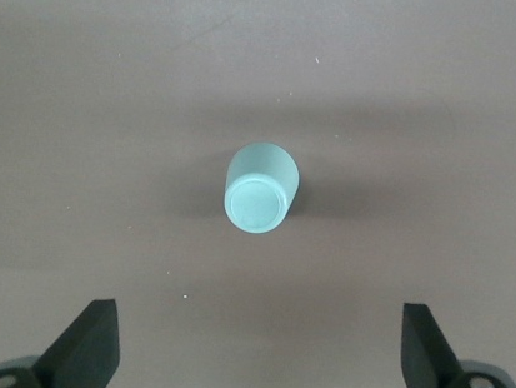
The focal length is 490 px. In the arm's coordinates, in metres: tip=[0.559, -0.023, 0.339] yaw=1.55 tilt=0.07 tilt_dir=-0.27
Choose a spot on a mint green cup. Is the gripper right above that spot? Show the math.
Mint green cup: pixel (261, 185)
Going straight down, the gripper lands at: (289, 133)
Gap right in the image ~ -0.022 m
Gap up in the image ~ -0.030 m
Image right, in the arm's axes = (cos(yaw), sin(yaw)) = (cos(1.55), sin(1.55)) = (0.021, 1.000)
Image up, in the arm's axes = (-sin(yaw), cos(yaw)) = (-1.000, 0.021)
Move = gap right * image right + gap up * image up = -0.022 * (0.021, 1.000) + (-0.030) * (-1.000, 0.021) = (0.030, -0.023) m
New position = tip + move = (0.559, -0.023) + (0.030, -0.023) = (0.589, -0.046) m
Length of the move = sqrt(0.030**2 + (-0.023)**2) = 0.038 m
Lined up (within 0.02 m)? 0.038 >= 0.02, so no
